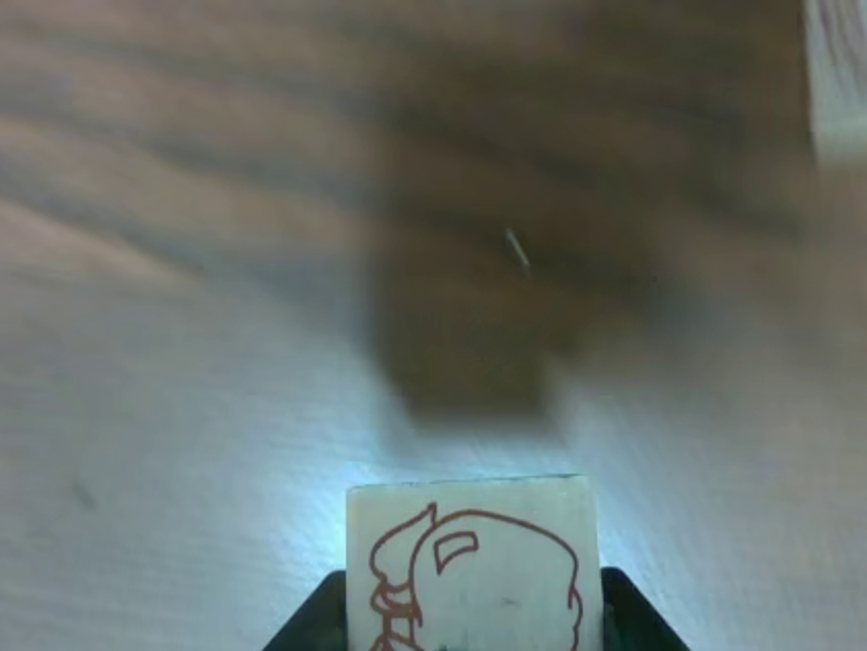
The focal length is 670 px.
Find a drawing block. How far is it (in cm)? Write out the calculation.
Location: (474, 557)
Opposite edges: (349, 619), (602, 607)
Apparent span = sqrt((602 - 349)^2 + (619 - 607)^2) = 253 px
True span: about 3.0 cm
Distance from the camera = focal length * true span / apparent span = 670 * 3.0 / 253 = 7.9 cm
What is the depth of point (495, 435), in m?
0.135
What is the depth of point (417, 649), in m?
0.078
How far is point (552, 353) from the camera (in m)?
0.131
